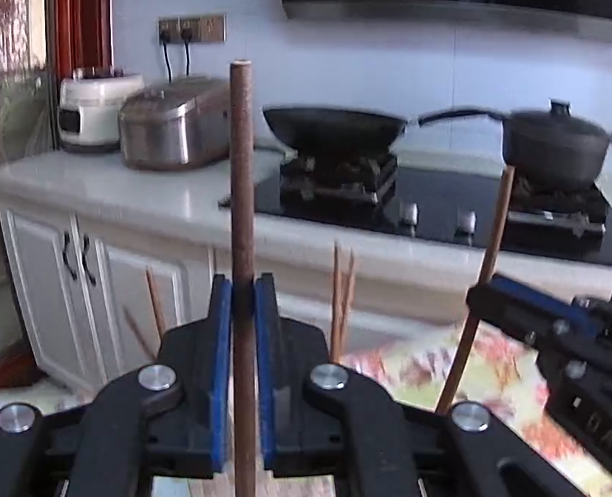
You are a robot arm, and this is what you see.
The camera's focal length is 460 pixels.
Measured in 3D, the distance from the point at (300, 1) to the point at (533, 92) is 64 centimetres.
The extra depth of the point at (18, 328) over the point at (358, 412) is 136 centimetres.
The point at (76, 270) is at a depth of 101 centimetres.
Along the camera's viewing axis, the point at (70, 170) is 108 centimetres out.
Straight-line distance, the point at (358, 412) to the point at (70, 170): 120 centimetres.
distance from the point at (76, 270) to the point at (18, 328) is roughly 70 centimetres
